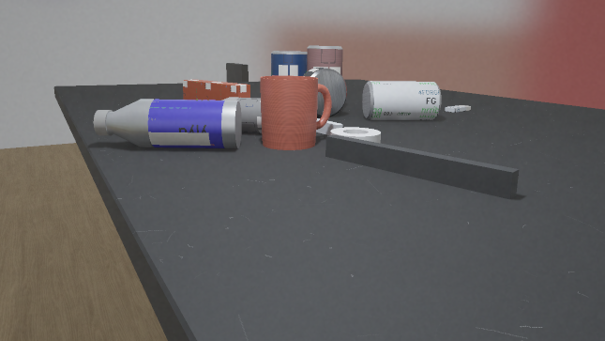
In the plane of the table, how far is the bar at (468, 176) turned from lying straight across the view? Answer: 45°
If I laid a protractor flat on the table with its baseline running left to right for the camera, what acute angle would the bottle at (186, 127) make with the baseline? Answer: 0°
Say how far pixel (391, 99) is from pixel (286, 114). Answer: 26.7 cm
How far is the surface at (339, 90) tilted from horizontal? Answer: 90°
